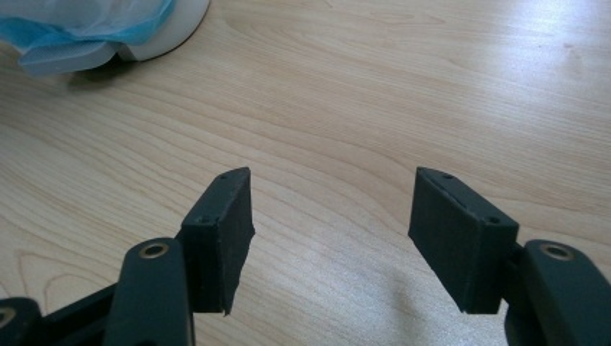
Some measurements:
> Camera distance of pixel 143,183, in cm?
17.9 cm.
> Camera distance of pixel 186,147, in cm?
19.3 cm.
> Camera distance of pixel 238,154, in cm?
18.5 cm.
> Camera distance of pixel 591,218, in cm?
13.6 cm.
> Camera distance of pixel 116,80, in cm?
25.2 cm.
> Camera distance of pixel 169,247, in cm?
6.8 cm.
